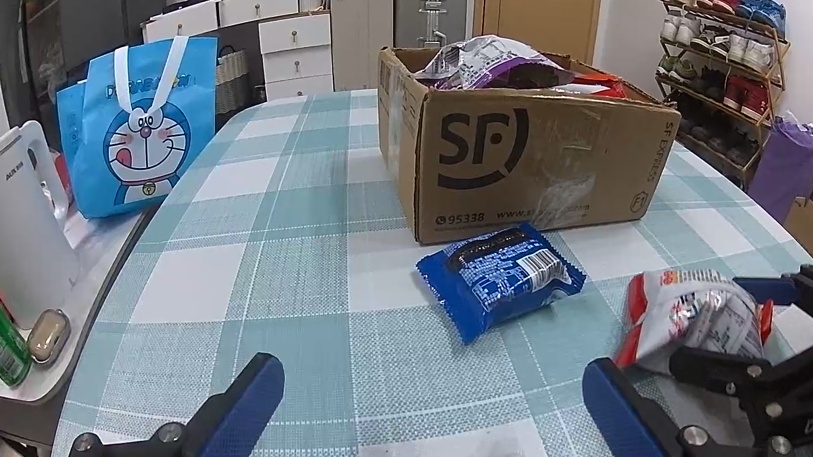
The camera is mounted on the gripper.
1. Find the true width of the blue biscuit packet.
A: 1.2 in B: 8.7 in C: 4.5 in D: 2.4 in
D
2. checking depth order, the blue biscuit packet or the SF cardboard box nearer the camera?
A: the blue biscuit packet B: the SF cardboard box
A
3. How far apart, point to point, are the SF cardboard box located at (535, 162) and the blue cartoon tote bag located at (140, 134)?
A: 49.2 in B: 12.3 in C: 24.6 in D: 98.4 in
C
